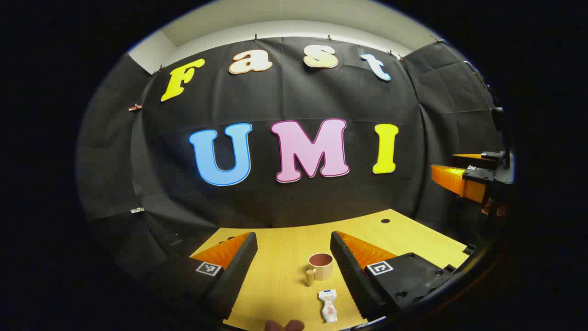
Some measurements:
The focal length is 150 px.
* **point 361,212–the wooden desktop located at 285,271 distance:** 52.6 cm
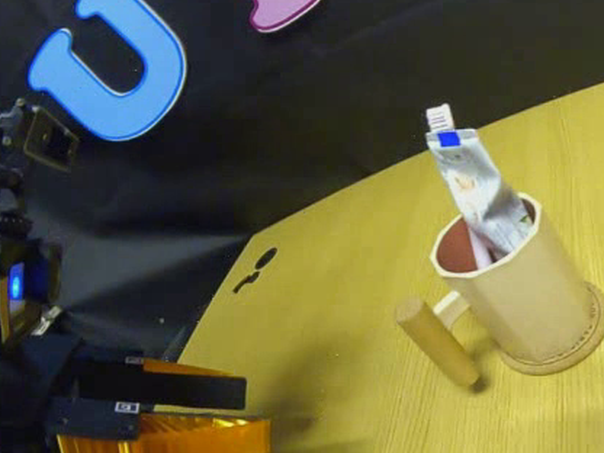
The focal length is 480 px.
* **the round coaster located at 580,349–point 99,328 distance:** 110.9 cm
